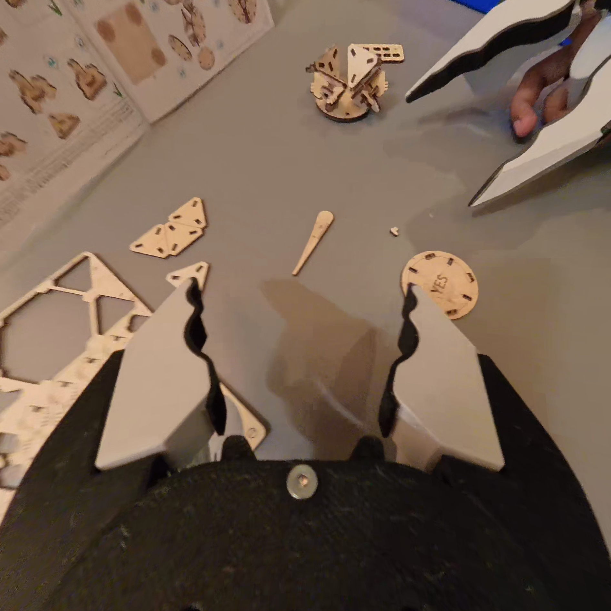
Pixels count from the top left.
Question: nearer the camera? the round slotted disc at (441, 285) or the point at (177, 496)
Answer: The point at (177, 496).

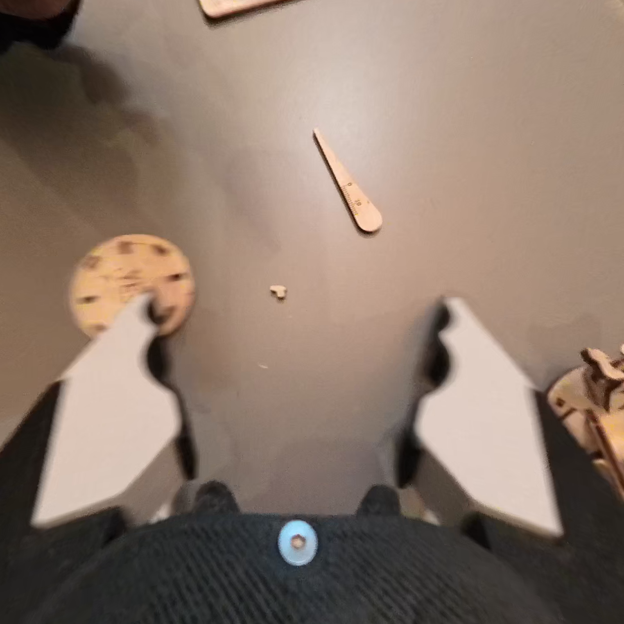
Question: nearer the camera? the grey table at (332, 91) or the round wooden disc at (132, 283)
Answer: The round wooden disc.

